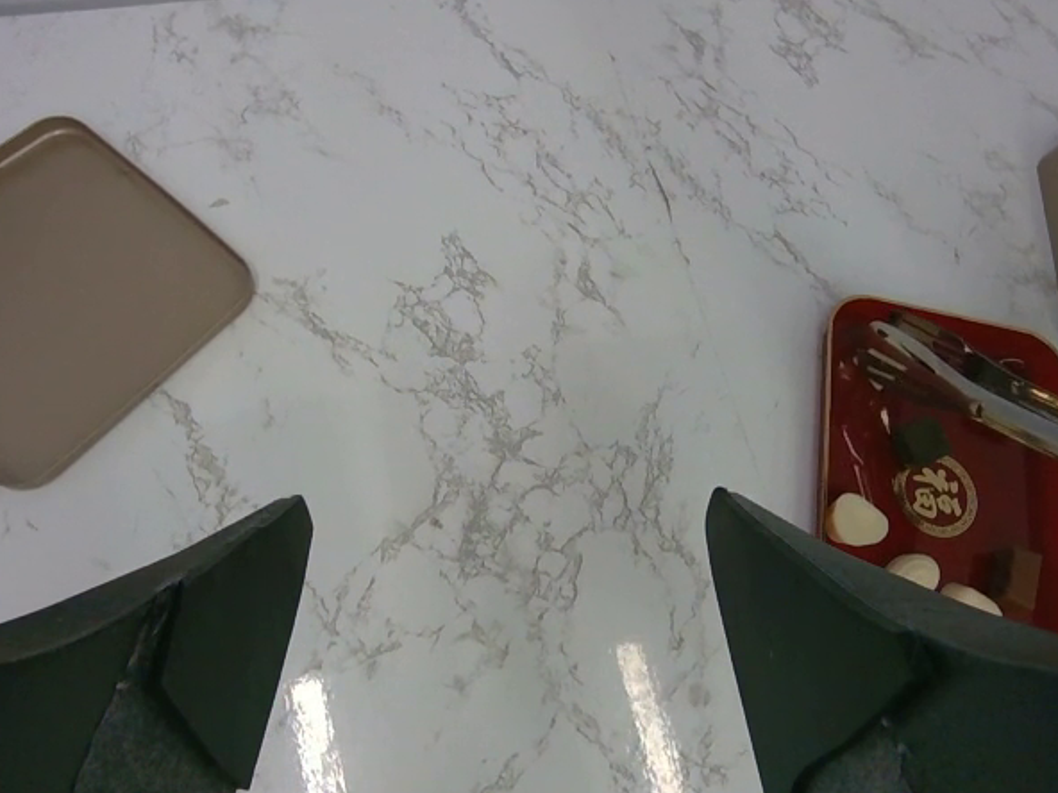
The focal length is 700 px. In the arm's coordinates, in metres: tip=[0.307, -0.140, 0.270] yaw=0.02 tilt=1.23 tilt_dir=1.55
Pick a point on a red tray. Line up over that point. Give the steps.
Red tray: pixel (1005, 495)
Going straight down, the gripper lands at: (464, 616)
Error right in the image ~ 0.347 m
Error up in the image ~ 0.075 m
Image right, in the arm's axes = (cos(yaw), sin(yaw)) = (cos(0.02), sin(0.02)) = (1.000, 0.020)
Image up, in the arm's axes = (-sin(yaw), cos(yaw)) = (-0.020, 1.000)
Move = error right * image right + error up * image up = 0.347 * (1.000, 0.020) + 0.075 * (-0.020, 1.000) = (0.345, 0.082) m
Target = tip + move = (0.307, -0.140) + (0.345, 0.082) = (0.652, -0.058) m
Distance to move = sqrt(0.345**2 + 0.082**2) = 0.355 m
Lined up to begin with (within 0.02 m)? 0.355 >= 0.02, so no
